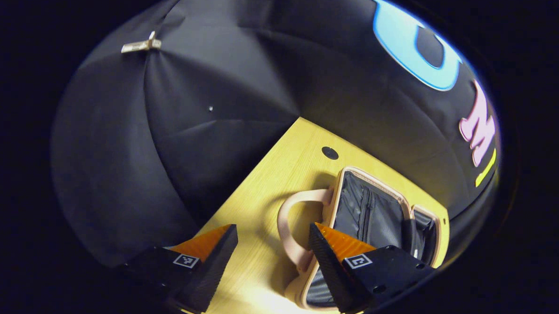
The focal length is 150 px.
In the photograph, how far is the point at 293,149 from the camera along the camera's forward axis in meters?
0.391

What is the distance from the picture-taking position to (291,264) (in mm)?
172

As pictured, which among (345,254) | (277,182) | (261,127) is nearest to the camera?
(345,254)

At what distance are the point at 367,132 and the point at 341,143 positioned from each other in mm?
102

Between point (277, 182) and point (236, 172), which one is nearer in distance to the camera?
point (277, 182)

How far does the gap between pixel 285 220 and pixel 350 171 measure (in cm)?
17.8

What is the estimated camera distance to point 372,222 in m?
0.215

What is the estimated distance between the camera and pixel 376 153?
1.561ft

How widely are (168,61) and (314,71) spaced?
0.370 m

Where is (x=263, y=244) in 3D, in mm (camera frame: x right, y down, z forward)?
(-23, 149, 189)

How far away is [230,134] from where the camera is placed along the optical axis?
0.462 m

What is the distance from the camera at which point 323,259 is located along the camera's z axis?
8.5 cm

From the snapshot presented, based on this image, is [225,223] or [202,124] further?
[202,124]

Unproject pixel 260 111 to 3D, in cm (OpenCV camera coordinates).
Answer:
(-6.1, -16.6, 46.0)

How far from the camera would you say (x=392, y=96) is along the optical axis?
28.4 centimetres

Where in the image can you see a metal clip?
(141,44)

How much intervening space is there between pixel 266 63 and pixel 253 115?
0.193m

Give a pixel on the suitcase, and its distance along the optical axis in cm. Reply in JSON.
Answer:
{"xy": [373, 211], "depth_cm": 23.2}

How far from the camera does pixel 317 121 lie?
500mm
